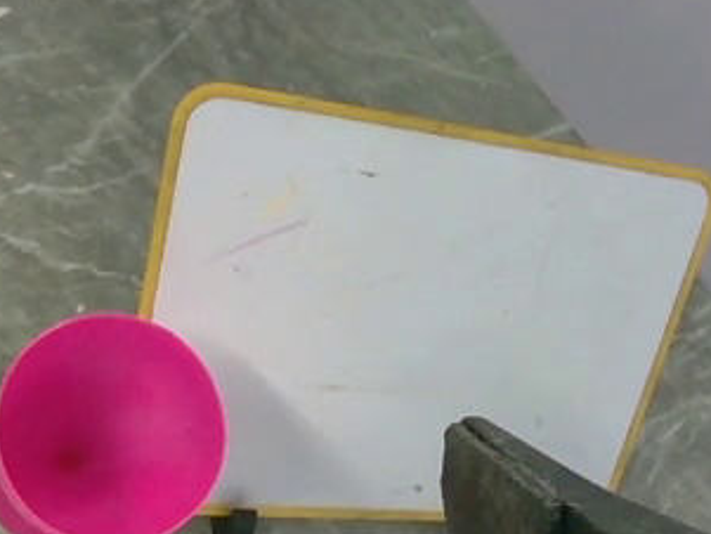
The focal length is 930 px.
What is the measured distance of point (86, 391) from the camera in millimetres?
376

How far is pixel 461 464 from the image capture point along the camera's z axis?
14.3 cm

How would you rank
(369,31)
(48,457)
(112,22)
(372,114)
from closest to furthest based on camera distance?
(48,457) → (372,114) → (112,22) → (369,31)

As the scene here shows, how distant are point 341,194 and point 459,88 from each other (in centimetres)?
23.8

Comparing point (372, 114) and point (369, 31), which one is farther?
point (369, 31)

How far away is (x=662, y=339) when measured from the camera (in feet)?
1.764

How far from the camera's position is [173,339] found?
1.103 ft

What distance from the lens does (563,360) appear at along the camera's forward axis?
0.516m

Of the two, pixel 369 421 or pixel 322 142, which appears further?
pixel 369 421

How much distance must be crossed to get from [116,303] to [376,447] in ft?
0.526

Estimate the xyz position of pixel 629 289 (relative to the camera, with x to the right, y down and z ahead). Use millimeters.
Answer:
(144, 13, 517)

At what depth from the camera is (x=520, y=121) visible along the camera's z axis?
65.9 cm

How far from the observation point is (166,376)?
360 millimetres

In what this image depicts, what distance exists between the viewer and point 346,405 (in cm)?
47.2

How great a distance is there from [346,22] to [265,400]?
28.2cm

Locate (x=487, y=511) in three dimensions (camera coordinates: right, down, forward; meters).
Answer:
(0.018, 0.034, 0.129)

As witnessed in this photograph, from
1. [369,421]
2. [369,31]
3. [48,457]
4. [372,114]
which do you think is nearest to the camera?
[48,457]

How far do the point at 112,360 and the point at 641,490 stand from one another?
39.2cm

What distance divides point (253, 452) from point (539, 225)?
0.183 metres

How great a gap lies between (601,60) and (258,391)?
33.4cm

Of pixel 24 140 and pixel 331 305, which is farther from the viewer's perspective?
pixel 24 140

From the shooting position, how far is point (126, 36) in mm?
549

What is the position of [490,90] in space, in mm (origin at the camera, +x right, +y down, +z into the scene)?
(89, -119, 656)
